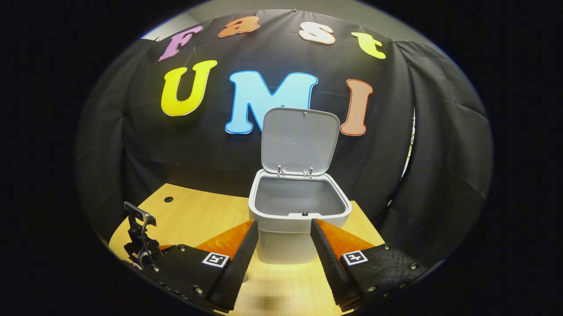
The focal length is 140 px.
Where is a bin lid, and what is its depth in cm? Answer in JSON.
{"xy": [300, 130], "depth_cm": 32.5}
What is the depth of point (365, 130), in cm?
55.2
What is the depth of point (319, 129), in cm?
32.4
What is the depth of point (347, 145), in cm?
57.8
